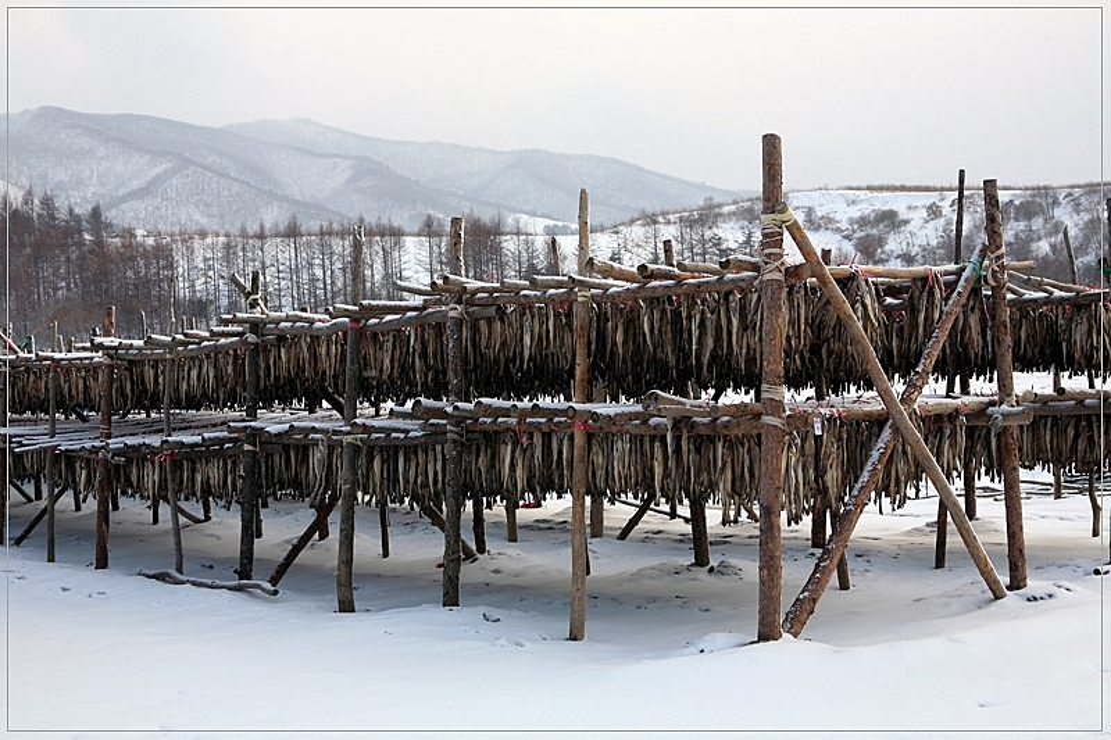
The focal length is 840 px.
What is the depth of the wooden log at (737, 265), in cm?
625.4
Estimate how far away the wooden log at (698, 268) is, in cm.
641.2
